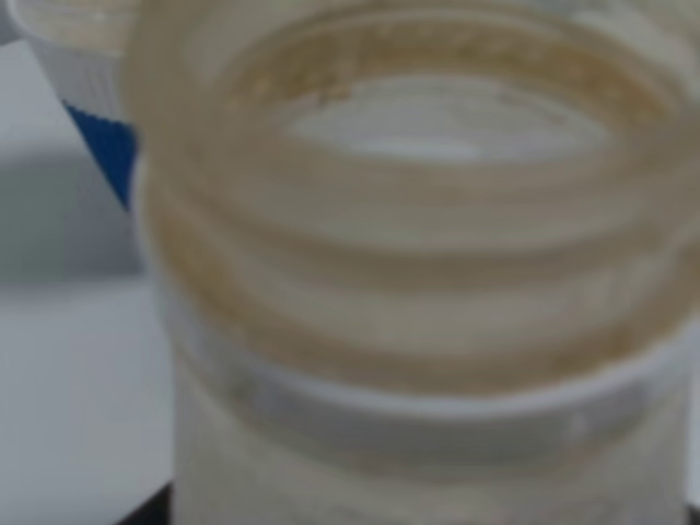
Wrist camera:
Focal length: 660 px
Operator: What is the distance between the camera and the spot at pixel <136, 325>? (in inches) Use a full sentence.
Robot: The spot at pixel <136, 325> lies at roughly 10.1 in from the camera.
